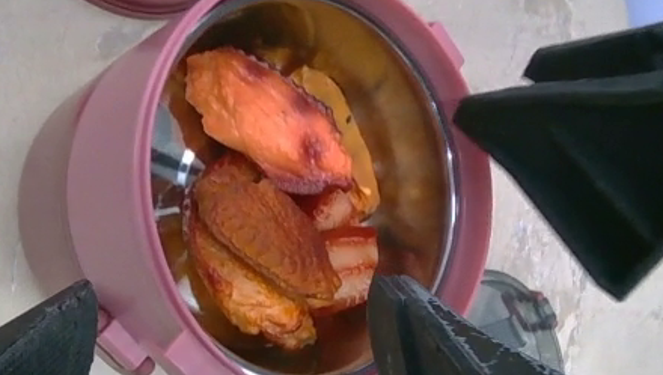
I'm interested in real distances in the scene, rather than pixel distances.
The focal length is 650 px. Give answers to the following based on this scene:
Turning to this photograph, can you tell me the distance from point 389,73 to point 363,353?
0.355 ft

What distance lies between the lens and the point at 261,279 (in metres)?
0.227

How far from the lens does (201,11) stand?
184 millimetres

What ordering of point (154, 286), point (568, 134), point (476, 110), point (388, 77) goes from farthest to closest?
point (388, 77) > point (476, 110) > point (568, 134) > point (154, 286)

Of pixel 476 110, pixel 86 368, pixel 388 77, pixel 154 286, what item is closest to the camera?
pixel 86 368

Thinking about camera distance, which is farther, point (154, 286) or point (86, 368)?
point (154, 286)

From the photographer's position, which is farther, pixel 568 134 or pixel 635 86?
pixel 568 134

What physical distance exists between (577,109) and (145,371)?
16.8 centimetres

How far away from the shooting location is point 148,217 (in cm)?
17.3

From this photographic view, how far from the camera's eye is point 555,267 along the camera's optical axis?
0.572 m

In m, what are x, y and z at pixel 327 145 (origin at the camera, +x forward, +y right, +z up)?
(0.248, -0.002, 0.016)

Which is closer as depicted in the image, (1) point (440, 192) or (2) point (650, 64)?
(2) point (650, 64)

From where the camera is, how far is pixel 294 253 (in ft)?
0.754

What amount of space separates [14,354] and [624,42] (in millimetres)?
210

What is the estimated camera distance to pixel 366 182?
276mm

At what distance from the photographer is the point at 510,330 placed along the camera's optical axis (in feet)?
1.566

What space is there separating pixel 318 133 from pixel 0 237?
16.2 centimetres

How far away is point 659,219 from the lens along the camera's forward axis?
0.187 meters

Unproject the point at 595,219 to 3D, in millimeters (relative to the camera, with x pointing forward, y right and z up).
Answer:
(203, 79, -9)

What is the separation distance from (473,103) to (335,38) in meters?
0.063

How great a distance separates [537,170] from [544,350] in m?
0.308

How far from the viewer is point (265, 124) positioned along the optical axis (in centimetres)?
23.8

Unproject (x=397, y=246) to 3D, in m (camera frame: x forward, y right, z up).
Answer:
(0.275, 0.027, -0.024)
